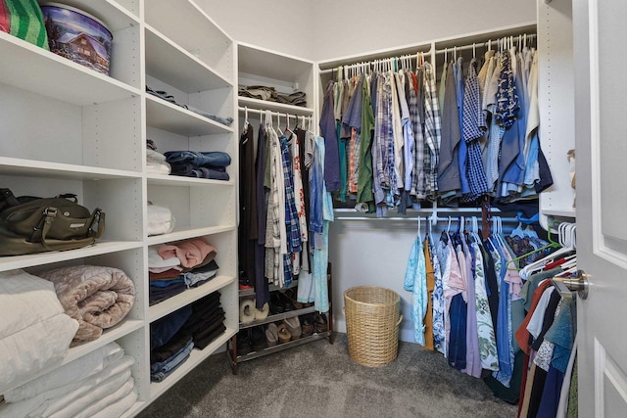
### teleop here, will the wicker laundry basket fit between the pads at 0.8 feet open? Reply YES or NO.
NO

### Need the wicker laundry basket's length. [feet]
1.7 feet

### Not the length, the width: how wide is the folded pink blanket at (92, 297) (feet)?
1.2 feet

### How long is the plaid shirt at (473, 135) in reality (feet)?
2.5 feet

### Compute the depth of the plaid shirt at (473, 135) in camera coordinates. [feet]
5.7 feet

